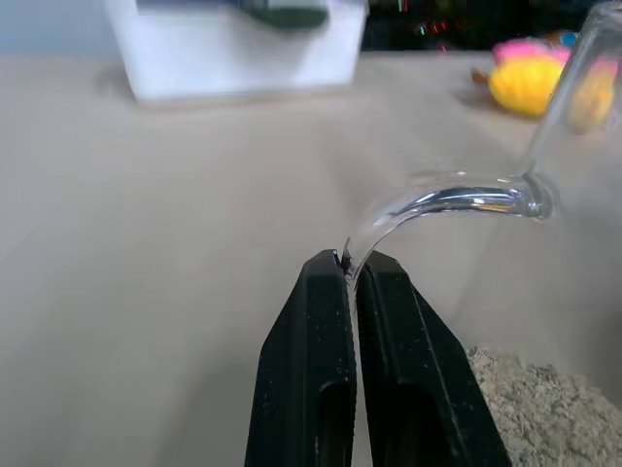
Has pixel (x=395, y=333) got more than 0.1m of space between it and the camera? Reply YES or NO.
NO

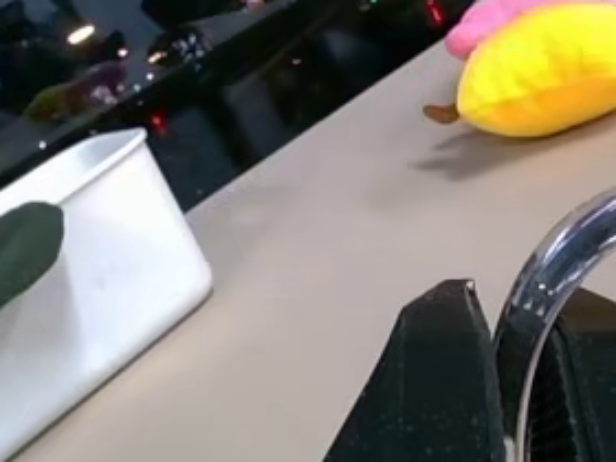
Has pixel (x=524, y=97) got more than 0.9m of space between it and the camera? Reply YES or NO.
NO

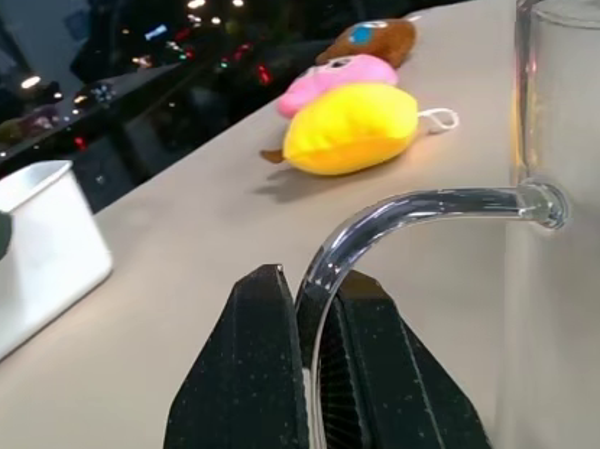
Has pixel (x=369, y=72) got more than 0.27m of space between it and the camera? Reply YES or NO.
YES

